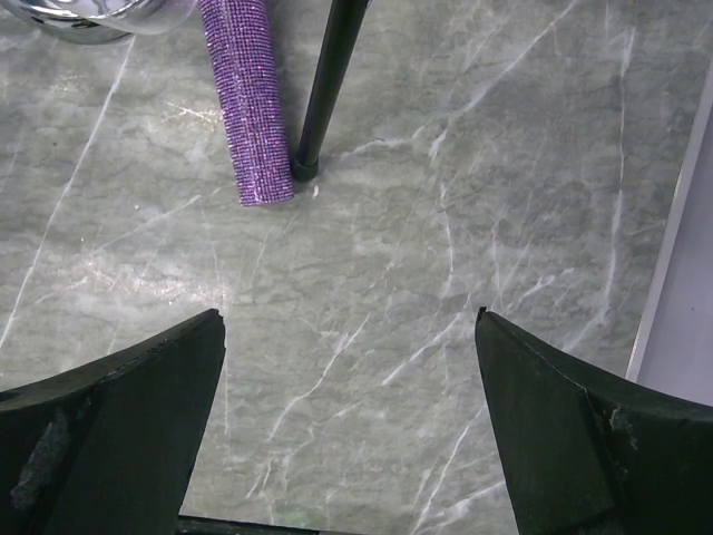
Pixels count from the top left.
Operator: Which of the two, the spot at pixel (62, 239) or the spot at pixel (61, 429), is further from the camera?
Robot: spot at pixel (62, 239)
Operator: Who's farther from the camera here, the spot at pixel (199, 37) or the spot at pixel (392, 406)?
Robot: spot at pixel (392, 406)
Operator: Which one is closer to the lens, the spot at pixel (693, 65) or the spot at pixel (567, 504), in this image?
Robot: spot at pixel (567, 504)
